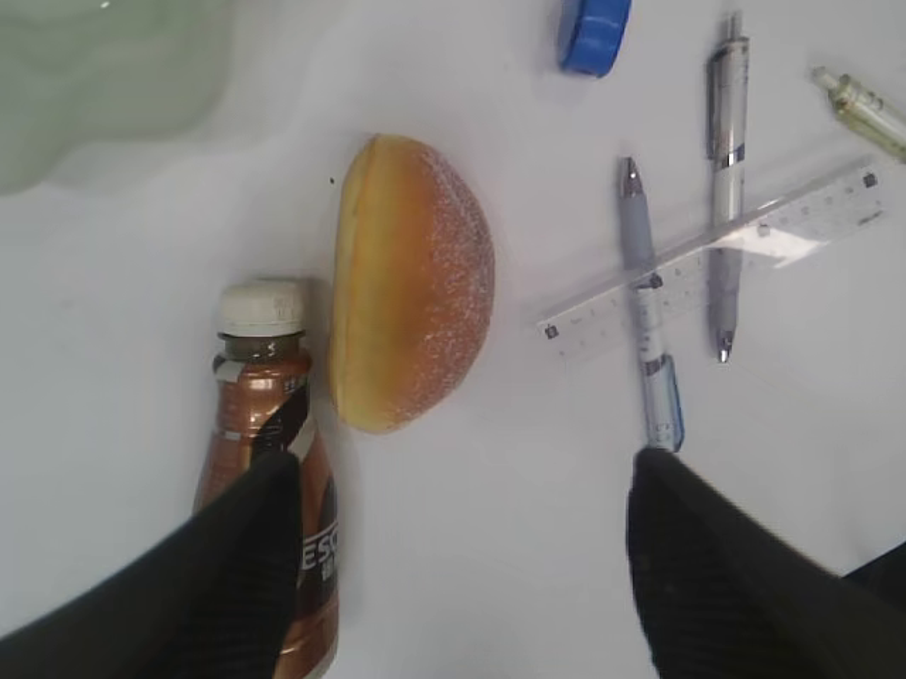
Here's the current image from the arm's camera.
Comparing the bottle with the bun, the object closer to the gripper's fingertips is the bun.
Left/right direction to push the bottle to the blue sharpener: right.
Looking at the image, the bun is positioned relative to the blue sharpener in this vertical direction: down.
